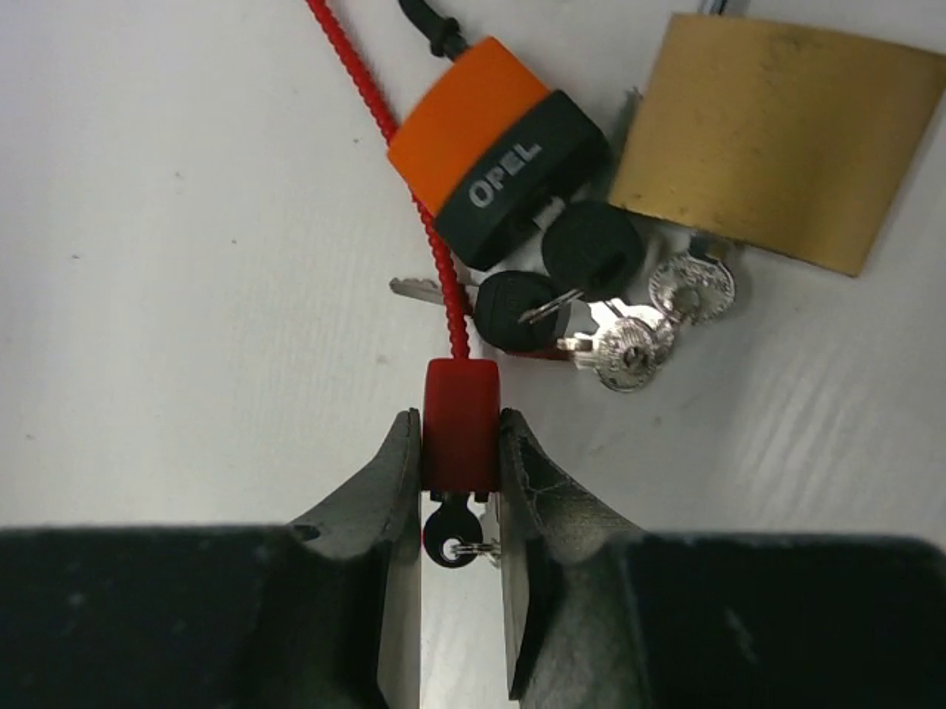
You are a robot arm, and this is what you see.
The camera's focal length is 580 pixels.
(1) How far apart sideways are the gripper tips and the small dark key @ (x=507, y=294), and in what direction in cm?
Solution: Right: 1.1 centimeters.
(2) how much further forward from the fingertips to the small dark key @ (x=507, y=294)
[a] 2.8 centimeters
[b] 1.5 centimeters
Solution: a
